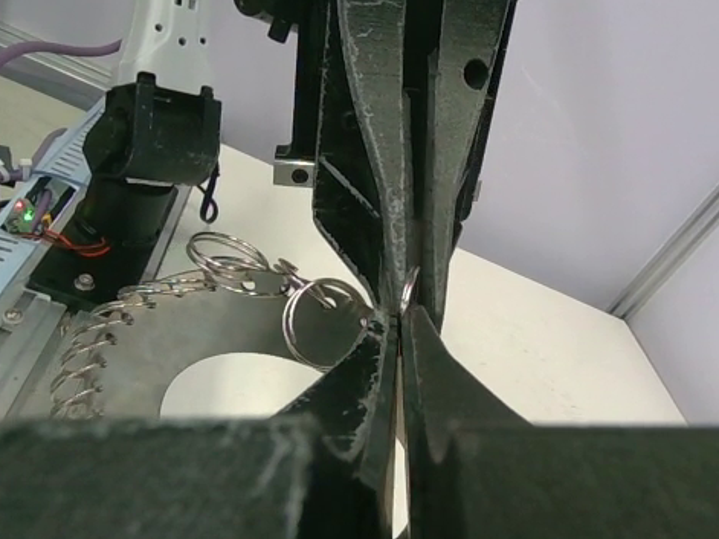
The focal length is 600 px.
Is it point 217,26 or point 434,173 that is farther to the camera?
point 217,26

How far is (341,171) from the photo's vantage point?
19.1 centimetres

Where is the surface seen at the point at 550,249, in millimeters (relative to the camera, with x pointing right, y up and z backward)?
(306, 32, -931)

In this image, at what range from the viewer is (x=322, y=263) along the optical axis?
0.653 m

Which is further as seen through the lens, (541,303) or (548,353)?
(541,303)

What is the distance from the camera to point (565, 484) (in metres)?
0.032

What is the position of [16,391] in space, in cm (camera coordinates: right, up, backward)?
(-21.2, -7.5, -38.7)

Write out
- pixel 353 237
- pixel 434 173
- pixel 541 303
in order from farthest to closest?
1. pixel 541 303
2. pixel 353 237
3. pixel 434 173

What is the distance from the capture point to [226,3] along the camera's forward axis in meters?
0.707

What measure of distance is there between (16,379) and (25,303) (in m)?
0.069

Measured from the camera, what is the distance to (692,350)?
83.3 cm

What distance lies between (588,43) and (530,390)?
1.472ft

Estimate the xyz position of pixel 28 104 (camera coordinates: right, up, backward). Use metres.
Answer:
(-0.369, 0.185, -0.682)

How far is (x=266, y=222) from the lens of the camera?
66.2cm

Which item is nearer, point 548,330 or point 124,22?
point 124,22

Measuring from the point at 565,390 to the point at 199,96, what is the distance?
51.1 centimetres

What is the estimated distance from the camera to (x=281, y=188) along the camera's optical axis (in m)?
0.737

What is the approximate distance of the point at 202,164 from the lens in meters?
0.467

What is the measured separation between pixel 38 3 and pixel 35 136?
179 mm

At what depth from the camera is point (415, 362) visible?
0.341ft

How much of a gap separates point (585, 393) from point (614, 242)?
1.071ft

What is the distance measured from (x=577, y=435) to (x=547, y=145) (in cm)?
85.1

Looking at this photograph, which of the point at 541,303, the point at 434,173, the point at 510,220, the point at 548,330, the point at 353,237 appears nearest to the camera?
the point at 434,173
